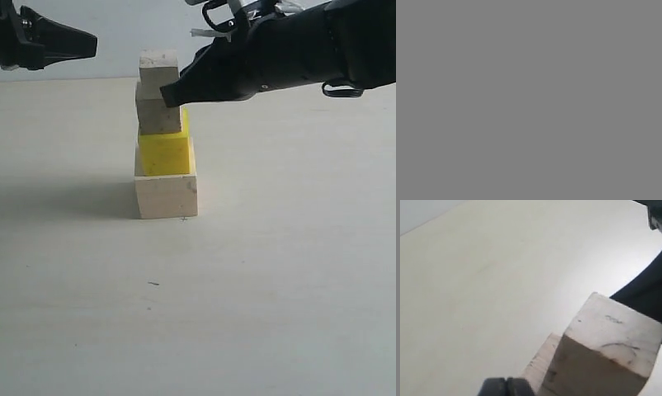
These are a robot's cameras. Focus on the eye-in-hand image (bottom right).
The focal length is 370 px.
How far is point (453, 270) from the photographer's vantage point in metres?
0.546

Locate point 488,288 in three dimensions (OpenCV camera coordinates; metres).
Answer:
(-0.062, -0.013, 0.534)

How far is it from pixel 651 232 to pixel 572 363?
67.6cm

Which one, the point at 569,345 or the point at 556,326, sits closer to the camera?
the point at 569,345

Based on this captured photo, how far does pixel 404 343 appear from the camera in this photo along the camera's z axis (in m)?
0.426

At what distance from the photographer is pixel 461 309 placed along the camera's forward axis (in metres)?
0.489

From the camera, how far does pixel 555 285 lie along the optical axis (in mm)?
576

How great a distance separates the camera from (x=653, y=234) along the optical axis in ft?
2.554

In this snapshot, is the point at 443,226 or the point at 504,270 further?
the point at 443,226

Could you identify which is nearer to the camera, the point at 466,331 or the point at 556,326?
the point at 466,331

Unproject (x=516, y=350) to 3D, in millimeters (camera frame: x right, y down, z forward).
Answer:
(-18, 65, 458)

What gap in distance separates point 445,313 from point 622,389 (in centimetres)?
34.5

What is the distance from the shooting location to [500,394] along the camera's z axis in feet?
0.332

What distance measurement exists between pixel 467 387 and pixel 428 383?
43mm

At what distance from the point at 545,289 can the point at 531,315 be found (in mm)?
66

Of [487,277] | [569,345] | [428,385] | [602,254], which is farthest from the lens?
[602,254]

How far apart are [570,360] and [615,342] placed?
2.1cm

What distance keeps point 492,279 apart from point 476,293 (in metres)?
0.045

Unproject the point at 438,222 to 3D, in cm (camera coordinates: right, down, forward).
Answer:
(-15.9, -12.9, 63.4)

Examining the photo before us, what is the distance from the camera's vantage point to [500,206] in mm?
727

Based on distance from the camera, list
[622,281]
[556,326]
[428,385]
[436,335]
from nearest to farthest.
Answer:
[428,385], [436,335], [556,326], [622,281]

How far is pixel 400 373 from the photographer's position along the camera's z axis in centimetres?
39.5

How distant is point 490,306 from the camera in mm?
507
